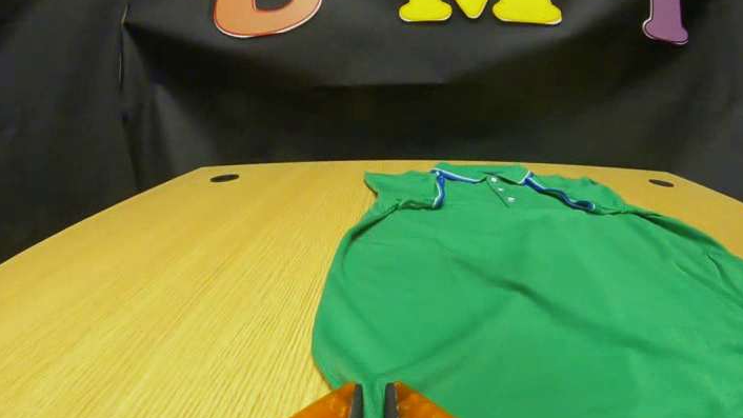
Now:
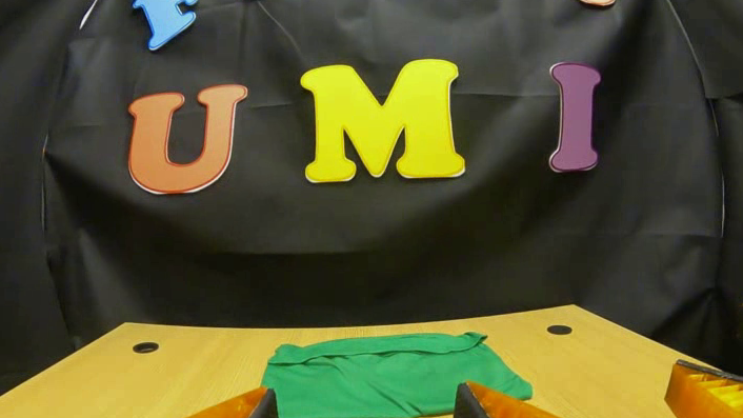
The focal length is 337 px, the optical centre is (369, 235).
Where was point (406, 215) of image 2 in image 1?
[503, 53]
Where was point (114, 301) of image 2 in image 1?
[188, 150]
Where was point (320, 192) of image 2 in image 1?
[414, 29]
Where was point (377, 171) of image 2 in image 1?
[473, 13]
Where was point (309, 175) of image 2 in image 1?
[404, 14]
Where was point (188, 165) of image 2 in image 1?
[277, 11]
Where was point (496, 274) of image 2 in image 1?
[587, 128]
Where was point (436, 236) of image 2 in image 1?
[532, 80]
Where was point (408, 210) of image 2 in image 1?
[505, 49]
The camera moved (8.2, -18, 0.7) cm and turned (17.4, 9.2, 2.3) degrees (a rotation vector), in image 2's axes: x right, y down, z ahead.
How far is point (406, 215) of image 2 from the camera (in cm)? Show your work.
Match in image 1: (503, 53)
Lens distortion: too large to triangulate
Estimated depth ≈ 67.2 cm
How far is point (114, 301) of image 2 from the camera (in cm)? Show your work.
Match in image 1: (188, 150)
Lens distortion: too large to triangulate
Estimated depth ≈ 64.6 cm
